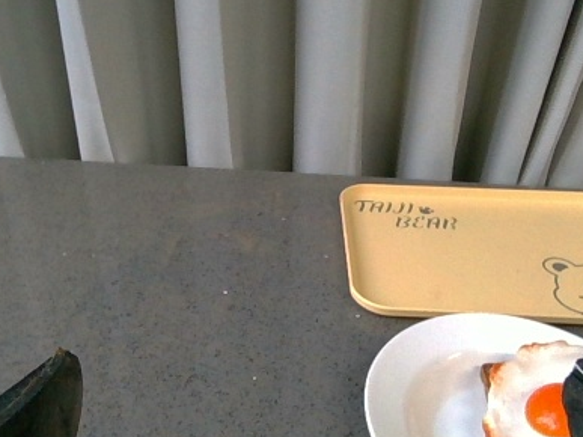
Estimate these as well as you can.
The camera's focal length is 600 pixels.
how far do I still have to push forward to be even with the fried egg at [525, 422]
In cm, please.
roughly 18.5 centimetres
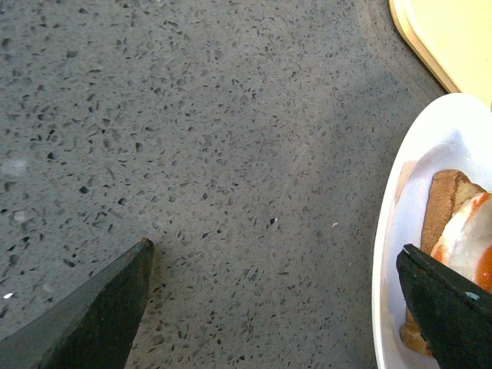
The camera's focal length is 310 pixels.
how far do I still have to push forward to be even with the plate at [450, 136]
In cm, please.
roughly 9.6 centimetres
